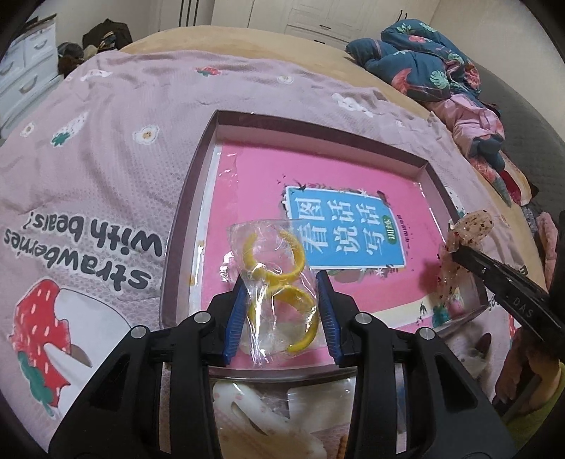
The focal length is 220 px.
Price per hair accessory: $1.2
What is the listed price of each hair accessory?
Each hair accessory is listed at $1.2.

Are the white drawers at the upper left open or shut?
Shut

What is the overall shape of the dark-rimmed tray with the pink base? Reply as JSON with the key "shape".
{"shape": "rounded rectangle"}

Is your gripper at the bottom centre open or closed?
It is partly closed, with the clear plastic packet between its fingers.

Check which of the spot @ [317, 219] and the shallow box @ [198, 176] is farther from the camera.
spot @ [317, 219]

